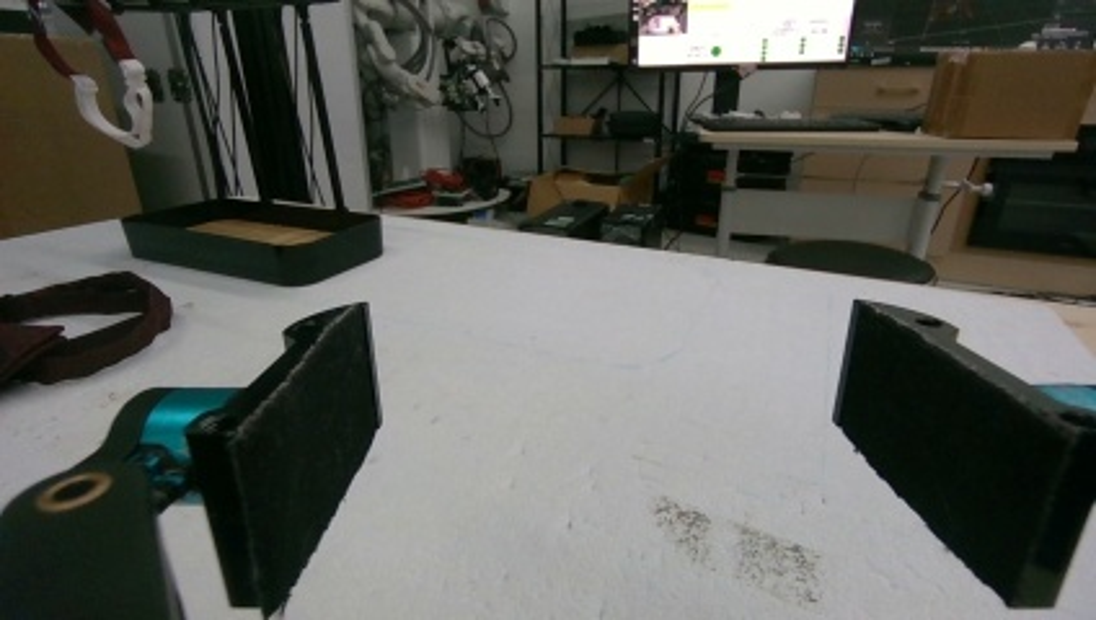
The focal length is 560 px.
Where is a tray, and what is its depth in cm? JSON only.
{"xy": [288, 246], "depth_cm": 37.4}
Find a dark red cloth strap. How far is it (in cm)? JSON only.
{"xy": [42, 357], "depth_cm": 25.9}
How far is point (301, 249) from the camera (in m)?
0.378
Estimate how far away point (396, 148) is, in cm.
295.6
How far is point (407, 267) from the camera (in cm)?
42.3
